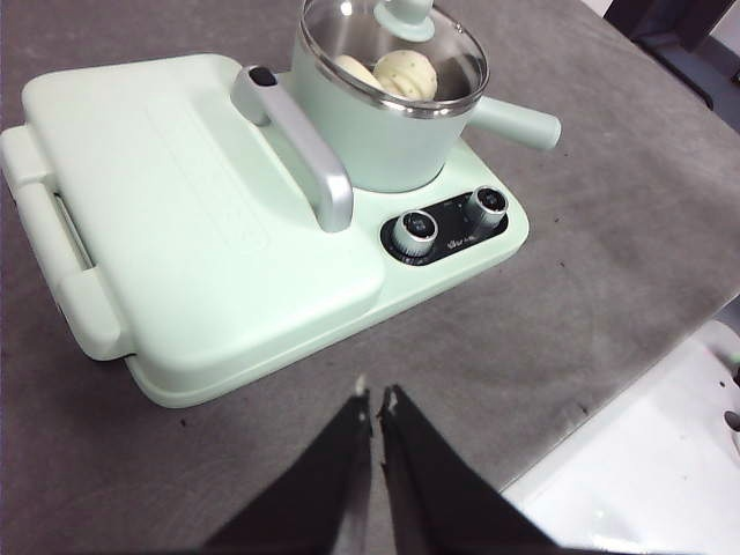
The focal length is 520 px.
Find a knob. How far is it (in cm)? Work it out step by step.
Position in the image: (414, 230)
Edges: (395, 223), (432, 242)
Size in the image = √((432 − 395)² + (242 − 223)²) = 42 px
Physical size ≈ 3.2 cm
Distance = focal length × physical size ÷ size in the image = 520 × 3.2 ÷ 42 = 39.6 cm
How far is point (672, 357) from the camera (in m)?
0.512
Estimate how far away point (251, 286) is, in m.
0.320
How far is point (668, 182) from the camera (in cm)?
69.7
